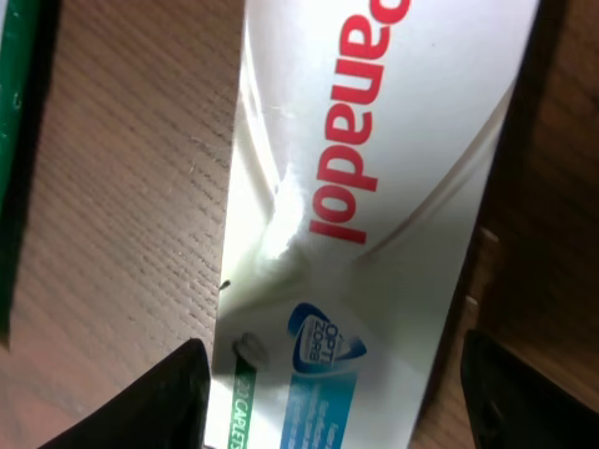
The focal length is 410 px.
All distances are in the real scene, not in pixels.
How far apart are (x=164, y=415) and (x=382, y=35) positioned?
3.07 inches

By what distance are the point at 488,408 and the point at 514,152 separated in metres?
0.06

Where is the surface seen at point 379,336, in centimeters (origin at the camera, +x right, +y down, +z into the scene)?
(1.8, 2.4, 8.7)

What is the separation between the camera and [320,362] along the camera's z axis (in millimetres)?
91

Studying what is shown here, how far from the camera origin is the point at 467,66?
0.221ft

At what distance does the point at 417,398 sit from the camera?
0.300ft

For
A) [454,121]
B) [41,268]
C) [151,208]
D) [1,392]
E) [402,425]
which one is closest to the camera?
[454,121]

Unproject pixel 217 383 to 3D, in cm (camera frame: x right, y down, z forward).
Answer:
(-2.0, 3.9, 10.1)

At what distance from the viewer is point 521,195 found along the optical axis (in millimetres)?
89

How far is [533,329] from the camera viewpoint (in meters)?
0.10

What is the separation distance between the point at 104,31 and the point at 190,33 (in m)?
0.03

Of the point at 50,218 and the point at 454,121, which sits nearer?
the point at 454,121

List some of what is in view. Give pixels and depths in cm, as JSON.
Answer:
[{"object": "Panadol box", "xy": [355, 187], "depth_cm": 7.8}]

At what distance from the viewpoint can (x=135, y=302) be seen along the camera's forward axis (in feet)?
0.44

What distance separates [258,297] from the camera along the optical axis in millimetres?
90

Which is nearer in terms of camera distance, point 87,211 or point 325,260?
point 325,260

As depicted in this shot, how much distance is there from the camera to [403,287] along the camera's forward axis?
3.26 inches

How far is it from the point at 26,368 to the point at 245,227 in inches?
5.15
